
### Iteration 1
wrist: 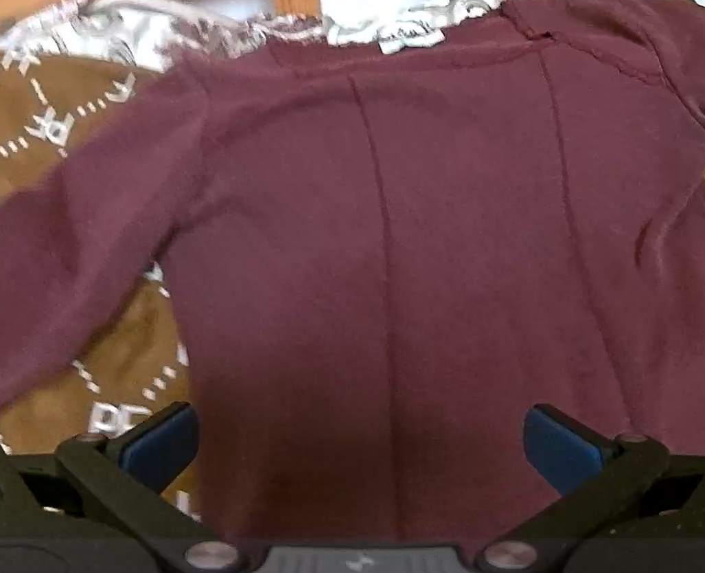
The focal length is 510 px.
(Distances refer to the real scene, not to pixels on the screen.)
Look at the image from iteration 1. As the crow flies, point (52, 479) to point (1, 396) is 0.224 m.

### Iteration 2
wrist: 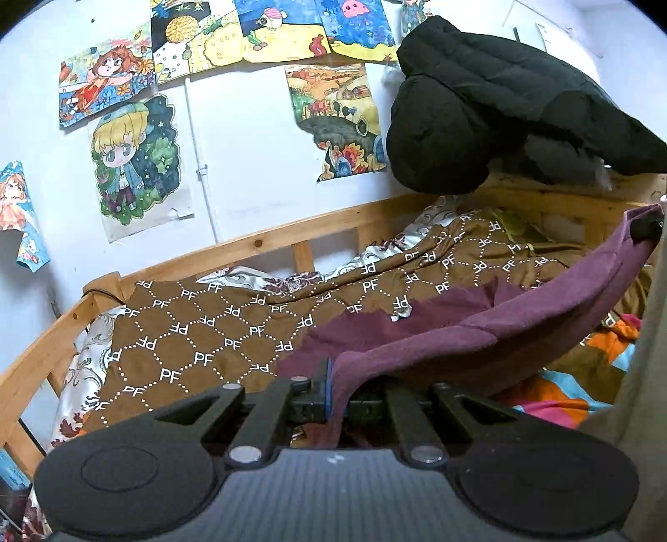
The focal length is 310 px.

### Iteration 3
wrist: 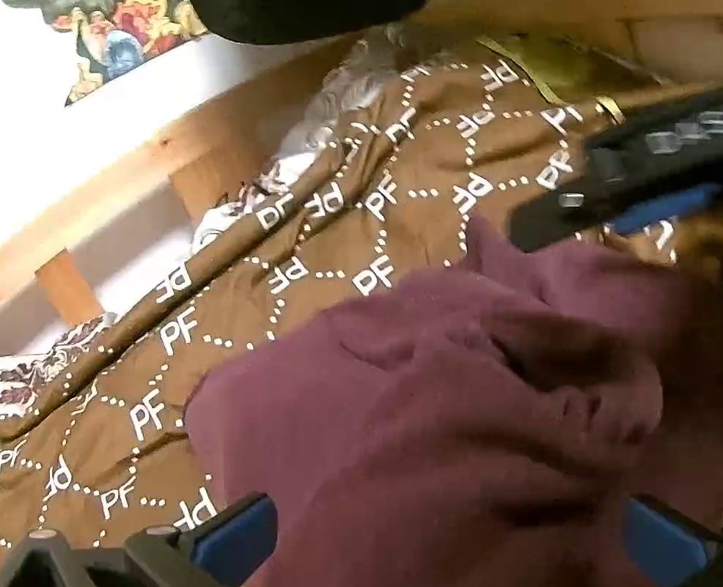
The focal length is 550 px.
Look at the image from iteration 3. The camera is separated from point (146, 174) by 0.583 m.
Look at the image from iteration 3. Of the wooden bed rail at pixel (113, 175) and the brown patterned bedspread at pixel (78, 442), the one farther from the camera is the wooden bed rail.
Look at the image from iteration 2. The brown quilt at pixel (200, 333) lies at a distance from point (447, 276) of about 0.522 m.
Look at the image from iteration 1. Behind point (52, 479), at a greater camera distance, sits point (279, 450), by 0.159 m.
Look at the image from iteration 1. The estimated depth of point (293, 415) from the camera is 0.247 m.
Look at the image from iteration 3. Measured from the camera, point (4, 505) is 0.362 m away.
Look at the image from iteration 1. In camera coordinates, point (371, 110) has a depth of 0.318 m.
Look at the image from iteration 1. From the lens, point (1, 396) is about 0.243 m away.
